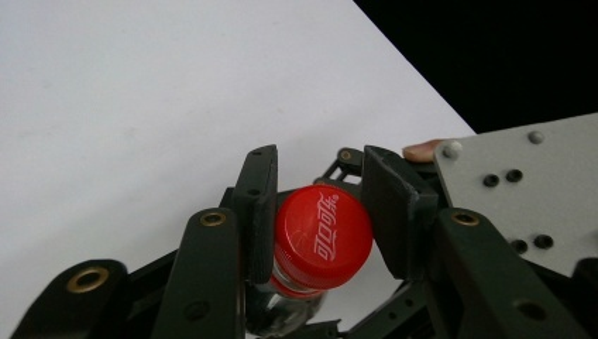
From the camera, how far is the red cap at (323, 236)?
8.8 centimetres.
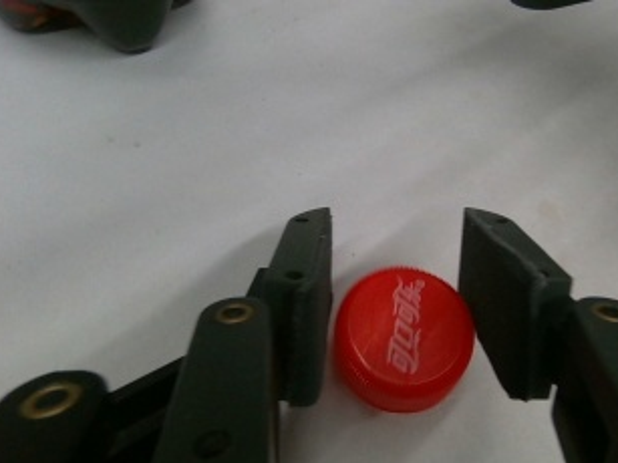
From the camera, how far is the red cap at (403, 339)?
8.7 centimetres.
